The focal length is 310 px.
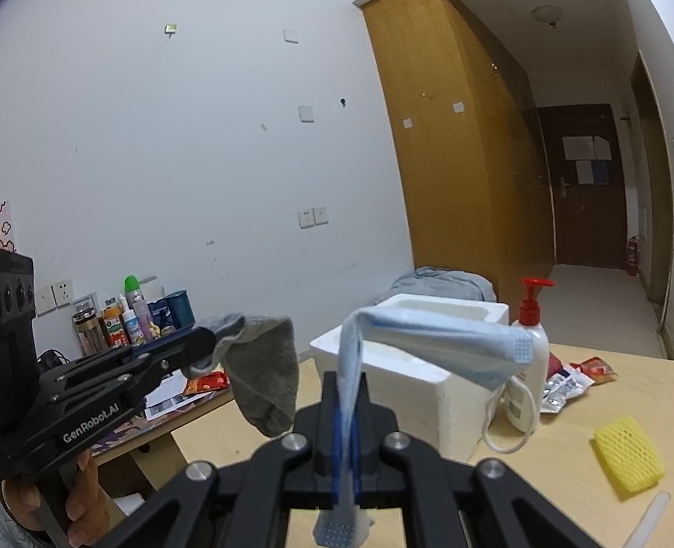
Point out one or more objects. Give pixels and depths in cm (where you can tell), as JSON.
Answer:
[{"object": "yellow foam net", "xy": [628, 454]}, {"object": "blue face mask", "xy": [438, 340], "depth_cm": 10.3}, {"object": "white tube", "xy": [645, 522]}, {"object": "sock", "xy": [264, 376], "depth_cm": 21.8}, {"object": "box", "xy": [423, 391], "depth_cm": 23.4}, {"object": "pump bottle", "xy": [539, 370], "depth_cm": 28.4}]

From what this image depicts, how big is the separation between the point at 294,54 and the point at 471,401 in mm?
1707

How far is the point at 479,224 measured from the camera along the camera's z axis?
5.296 ft

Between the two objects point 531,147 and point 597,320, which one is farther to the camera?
point 531,147

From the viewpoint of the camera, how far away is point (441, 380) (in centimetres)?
22.8

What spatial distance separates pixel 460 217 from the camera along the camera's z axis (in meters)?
1.698

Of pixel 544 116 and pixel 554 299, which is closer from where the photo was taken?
pixel 554 299

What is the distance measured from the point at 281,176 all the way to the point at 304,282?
505 mm

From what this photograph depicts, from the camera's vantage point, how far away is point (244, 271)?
4.074 feet

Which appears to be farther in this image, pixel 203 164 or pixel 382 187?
pixel 382 187

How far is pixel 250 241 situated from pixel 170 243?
34.2cm

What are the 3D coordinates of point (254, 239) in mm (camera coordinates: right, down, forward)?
(-344, -148, 1267)

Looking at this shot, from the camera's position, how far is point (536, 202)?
2.429m

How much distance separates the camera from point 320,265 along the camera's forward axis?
1508 millimetres

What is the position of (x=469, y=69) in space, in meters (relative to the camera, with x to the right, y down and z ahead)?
(0.764, -1.230, 1.414)

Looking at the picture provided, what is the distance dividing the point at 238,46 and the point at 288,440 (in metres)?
1.611

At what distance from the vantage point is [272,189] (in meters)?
1.314

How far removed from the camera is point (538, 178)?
101.63 inches
